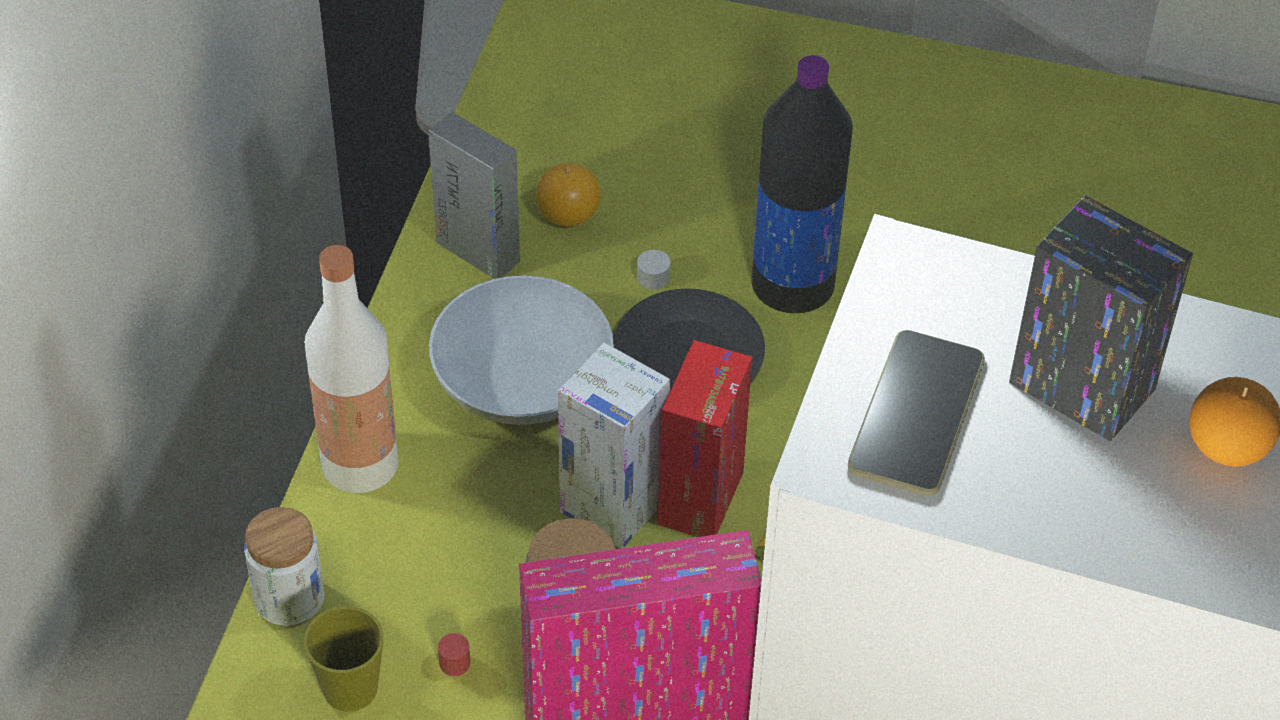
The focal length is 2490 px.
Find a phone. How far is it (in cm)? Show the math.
Pixel: (916, 412)
Endpoints: (872, 396), (961, 428)
Size in pixels = √((961 − 872)² + (428 − 396)²) = 95 px
True size ≈ 7.3 cm
Distance = focal length × true size / size in pixels = 2490 × 7.3 / 95 = 191.3 cm
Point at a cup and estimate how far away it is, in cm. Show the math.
Pixel: (345, 656)
Endpoints: (335, 708), (347, 606)
Size in pixels = √((347 − 335)² + (708 − 606)²) = 103 px
True size ≈ 9.3 cm
Distance = focal length × true size / size in pixels = 2490 × 9.3 / 103 = 224.8 cm
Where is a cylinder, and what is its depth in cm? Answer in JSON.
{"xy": [653, 269], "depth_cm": 259.2}
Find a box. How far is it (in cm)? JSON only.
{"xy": [475, 195], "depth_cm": 253.3}
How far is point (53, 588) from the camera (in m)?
2.613
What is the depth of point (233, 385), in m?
3.068
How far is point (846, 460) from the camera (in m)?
1.902
